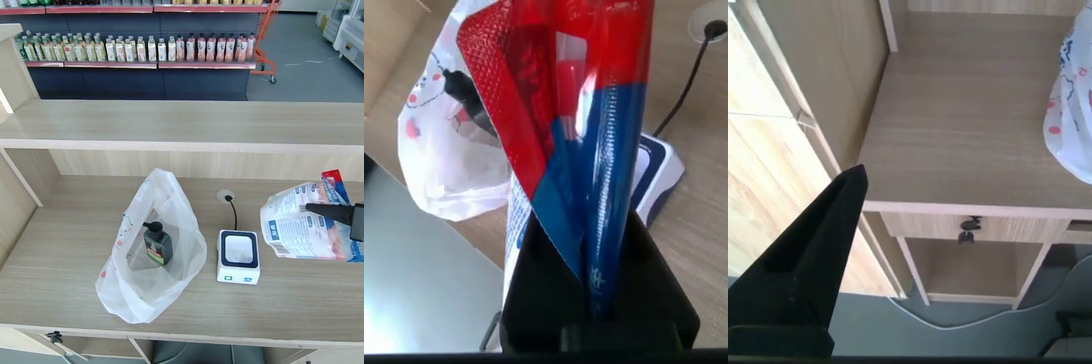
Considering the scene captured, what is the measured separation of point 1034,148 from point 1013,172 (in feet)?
0.185

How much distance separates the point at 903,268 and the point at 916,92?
21.61 inches

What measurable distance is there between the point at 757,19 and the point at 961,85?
328 mm

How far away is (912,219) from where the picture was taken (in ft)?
1.657

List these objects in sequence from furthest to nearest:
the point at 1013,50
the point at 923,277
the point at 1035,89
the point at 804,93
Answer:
the point at 923,277, the point at 1013,50, the point at 1035,89, the point at 804,93

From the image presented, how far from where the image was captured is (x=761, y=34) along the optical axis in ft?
1.093

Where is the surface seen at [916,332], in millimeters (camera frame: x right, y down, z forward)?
(20, 446, 1001)

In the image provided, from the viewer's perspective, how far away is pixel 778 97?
0.376 m

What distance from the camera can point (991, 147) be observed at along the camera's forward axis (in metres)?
0.482

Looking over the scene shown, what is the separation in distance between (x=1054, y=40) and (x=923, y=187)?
41.3 cm

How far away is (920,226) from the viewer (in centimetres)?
52.4

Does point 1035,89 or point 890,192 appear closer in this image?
point 890,192

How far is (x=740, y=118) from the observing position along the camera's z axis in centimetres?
41.8

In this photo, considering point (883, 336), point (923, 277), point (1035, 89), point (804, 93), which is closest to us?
point (804, 93)

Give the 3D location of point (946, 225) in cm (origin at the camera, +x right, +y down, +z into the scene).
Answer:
(5.4, 6.5, 50.7)

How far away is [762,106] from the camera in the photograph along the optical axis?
0.394 metres

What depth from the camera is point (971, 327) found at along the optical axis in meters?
0.983

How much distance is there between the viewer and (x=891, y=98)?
1.850 ft

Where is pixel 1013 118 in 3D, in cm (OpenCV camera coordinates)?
(16.0, -9.9, 51.1)

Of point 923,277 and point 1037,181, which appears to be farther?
point 923,277

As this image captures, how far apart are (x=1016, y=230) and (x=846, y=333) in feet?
2.408

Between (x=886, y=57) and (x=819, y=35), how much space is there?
23.4cm

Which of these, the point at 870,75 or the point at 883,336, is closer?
the point at 870,75
